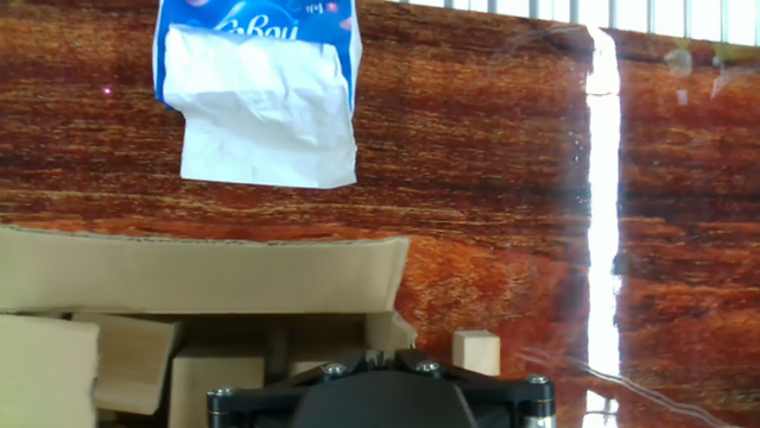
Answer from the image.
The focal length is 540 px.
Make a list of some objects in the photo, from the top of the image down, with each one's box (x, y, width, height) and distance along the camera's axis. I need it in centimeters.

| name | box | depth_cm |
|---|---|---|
| cardboard box | [0, 226, 416, 202] | 26.2 |
| wooden block | [72, 313, 106, 102] | 34.6 |
| wooden block | [0, 315, 99, 113] | 26.2 |
| wooden block | [452, 331, 48, 45] | 43.2 |
| wooden block | [169, 346, 96, 82] | 35.9 |

